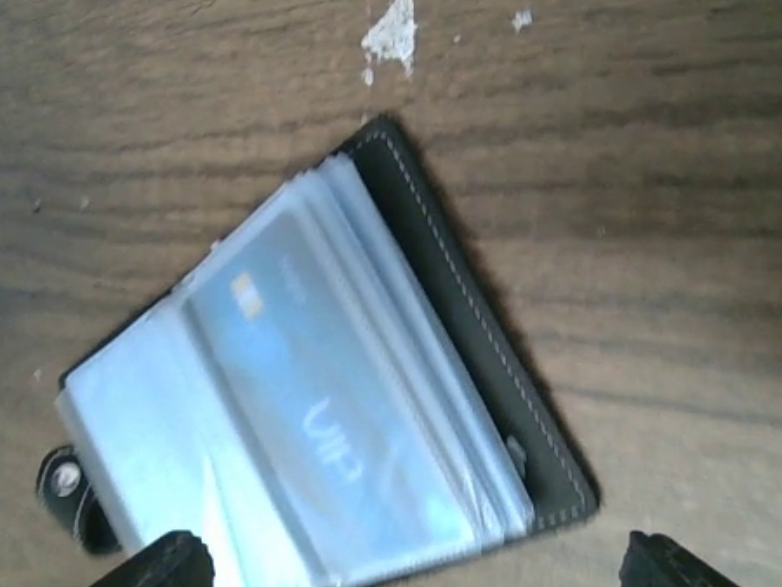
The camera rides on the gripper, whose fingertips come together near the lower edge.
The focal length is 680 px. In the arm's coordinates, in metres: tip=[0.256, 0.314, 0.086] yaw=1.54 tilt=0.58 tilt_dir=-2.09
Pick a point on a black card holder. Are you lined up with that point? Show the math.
Black card holder: pixel (558, 478)
Spot straight below the gripper: (566, 438)
Error right in the image ≈ -0.001 m
Error up in the image ≈ -0.010 m
Image right, in the arm's axes = (cos(yaw), sin(yaw)) = (cos(1.54), sin(1.54)) = (0.031, 1.000)
Image up, in the arm's axes = (-sin(yaw), cos(yaw)) = (-1.000, 0.031)
Move = error right × image right + error up × image up = -0.001 × (0.031, 1.000) + (-0.010) × (-1.000, 0.031) = (0.010, -0.001) m
Goal = tip + move = (0.256, 0.314) + (0.010, -0.001) = (0.266, 0.313) m
Length of the move = √(0.010² + (-0.001)²) = 0.010 m
Lined up (within 0.02 m)? 0.010 < 0.02, so yes
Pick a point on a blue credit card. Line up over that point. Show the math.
Blue credit card: pixel (358, 476)
Spot straight below the gripper: (566, 438)
Error right in the image ≈ -0.049 m
Error up in the image ≈ -0.016 m
Image right, in the arm's axes = (cos(yaw), sin(yaw)) = (cos(1.54), sin(1.54)) = (0.031, 1.000)
Image up, in the arm's axes = (-sin(yaw), cos(yaw)) = (-1.000, 0.031)
Move = error right × image right + error up × image up = -0.049 × (0.031, 1.000) + (-0.016) × (-1.000, 0.031) = (0.014, -0.049) m
Goal = tip + move = (0.256, 0.314) + (0.014, -0.049) = (0.270, 0.265) m
Length of the move = √(0.014² + (-0.049)²) = 0.051 m
Lined up already (within 0.02 m)? 0.051 ≥ 0.02, so no
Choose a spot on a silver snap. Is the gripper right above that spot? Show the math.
Silver snap: pixel (68, 473)
Spot straight below the gripper: (566, 438)
Error right in the image ≈ -0.169 m
Error up in the image ≈ -0.039 m
Image right, in the arm's axes = (cos(yaw), sin(yaw)) = (cos(1.54), sin(1.54)) = (0.031, 1.000)
Image up, in the arm's axes = (-sin(yaw), cos(yaw)) = (-1.000, 0.031)
Move = error right × image right + error up × image up = -0.169 × (0.031, 1.000) + (-0.039) × (-1.000, 0.031) = (0.034, -0.170) m
Goal = tip + move = (0.256, 0.314) + (0.034, -0.170) = (0.290, 0.144) m
Length of the move = √(0.034² + (-0.170)²) = 0.173 m
Lined up (within 0.02 m)? 0.173 ≥ 0.02, so no
